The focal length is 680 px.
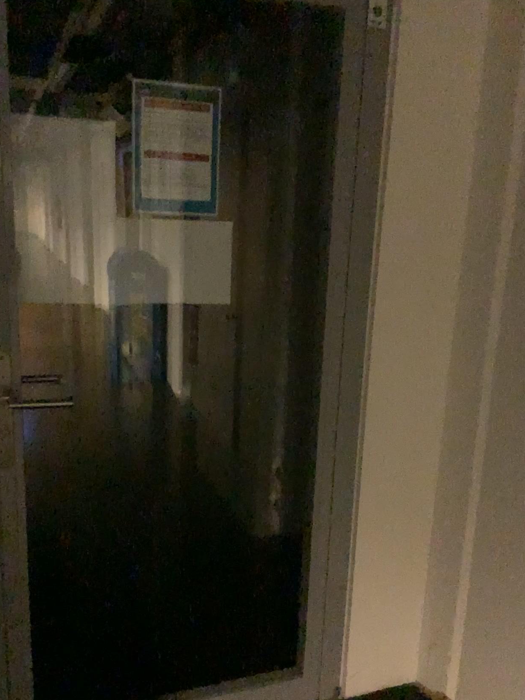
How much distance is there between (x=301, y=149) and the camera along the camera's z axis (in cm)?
280

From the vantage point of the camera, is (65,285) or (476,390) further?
(476,390)

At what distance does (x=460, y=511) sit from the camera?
196cm

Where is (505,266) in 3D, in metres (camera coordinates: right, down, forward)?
(0.64, -0.22, 1.78)

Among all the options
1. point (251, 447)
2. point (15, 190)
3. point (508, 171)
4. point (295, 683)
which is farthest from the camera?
point (251, 447)

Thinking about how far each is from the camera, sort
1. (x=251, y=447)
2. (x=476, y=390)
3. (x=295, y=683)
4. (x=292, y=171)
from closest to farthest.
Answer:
1. (x=476, y=390)
2. (x=295, y=683)
3. (x=292, y=171)
4. (x=251, y=447)

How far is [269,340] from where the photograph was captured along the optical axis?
295 centimetres

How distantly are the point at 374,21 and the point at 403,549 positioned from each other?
148cm

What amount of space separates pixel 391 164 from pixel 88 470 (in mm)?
2669

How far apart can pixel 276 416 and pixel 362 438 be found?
1063 millimetres

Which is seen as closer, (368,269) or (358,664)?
(368,269)

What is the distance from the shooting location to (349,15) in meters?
1.71

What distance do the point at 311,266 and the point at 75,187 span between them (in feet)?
4.64

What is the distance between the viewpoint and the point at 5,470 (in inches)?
63.3

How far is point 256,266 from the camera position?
2.90m

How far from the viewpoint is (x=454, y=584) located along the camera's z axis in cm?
201

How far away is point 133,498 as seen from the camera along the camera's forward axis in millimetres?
3446

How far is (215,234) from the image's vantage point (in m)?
1.70

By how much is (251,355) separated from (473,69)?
1.66 meters

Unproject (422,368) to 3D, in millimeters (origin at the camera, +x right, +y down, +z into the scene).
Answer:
(456, 53, 1936)

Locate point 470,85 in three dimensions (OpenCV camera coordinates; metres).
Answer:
(0.55, -0.70, 1.79)

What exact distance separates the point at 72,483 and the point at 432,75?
110 inches

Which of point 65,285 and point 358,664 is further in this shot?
point 358,664
